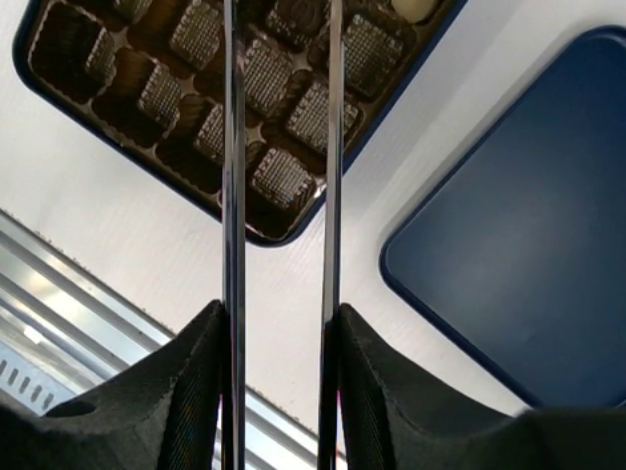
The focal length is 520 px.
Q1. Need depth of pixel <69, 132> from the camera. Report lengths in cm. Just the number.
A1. 33.6

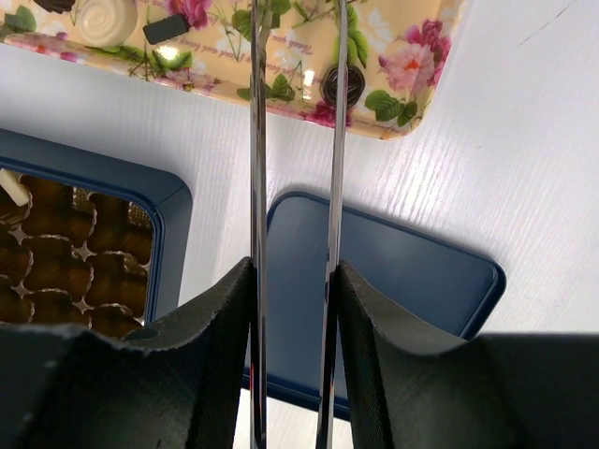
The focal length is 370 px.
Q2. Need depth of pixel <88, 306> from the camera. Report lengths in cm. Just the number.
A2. 24.6

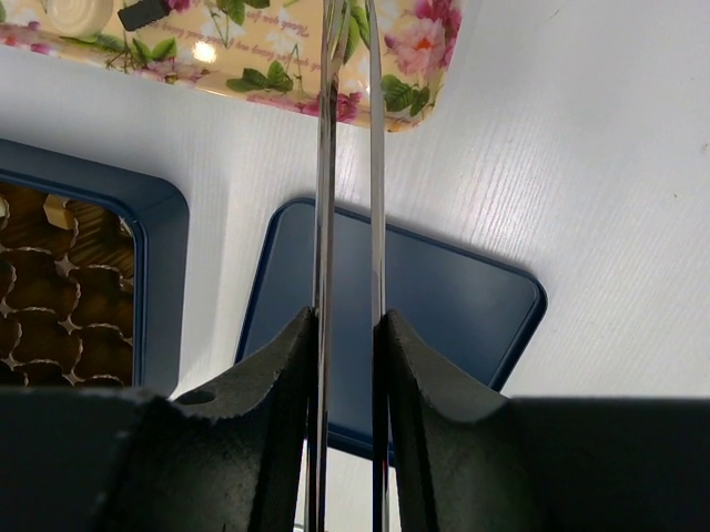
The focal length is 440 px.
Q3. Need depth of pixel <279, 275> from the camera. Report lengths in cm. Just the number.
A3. 29.5

